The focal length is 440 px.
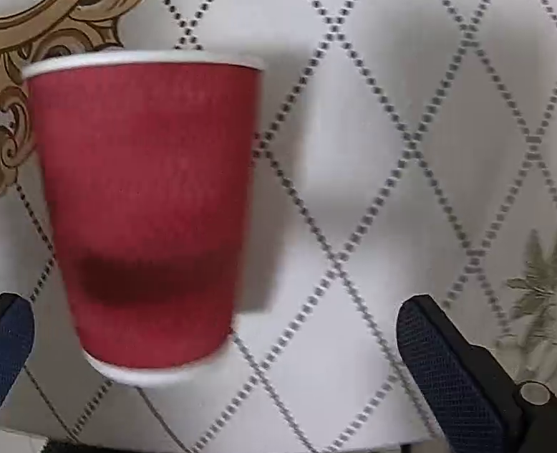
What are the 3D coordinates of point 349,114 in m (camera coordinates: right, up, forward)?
(0.031, 0.047, 0.183)

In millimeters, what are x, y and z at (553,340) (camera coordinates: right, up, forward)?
(146, -64, 194)

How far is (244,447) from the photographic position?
200 millimetres

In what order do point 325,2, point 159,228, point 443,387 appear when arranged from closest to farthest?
point 443,387
point 159,228
point 325,2

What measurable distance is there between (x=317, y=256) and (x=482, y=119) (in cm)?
9.8

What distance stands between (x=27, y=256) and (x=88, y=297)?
0.299 ft

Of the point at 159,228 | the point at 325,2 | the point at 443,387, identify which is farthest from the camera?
the point at 325,2

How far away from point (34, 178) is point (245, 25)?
0.125 m

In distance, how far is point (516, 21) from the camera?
0.176 metres

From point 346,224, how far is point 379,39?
8.3 centimetres

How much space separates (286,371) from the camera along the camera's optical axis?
195 mm

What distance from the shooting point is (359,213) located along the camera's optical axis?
0.616ft

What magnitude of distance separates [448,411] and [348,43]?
5.96 inches

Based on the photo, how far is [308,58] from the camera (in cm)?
18.0

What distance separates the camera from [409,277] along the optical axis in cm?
19.1

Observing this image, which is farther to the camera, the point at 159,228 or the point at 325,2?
the point at 325,2

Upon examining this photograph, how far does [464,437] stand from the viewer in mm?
80

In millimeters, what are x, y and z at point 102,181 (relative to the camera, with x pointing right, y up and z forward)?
(-47, 11, 111)

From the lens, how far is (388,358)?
0.195m

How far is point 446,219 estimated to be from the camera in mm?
188

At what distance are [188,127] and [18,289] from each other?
0.149m

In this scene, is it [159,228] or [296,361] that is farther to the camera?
[296,361]

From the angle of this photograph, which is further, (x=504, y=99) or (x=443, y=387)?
(x=504, y=99)
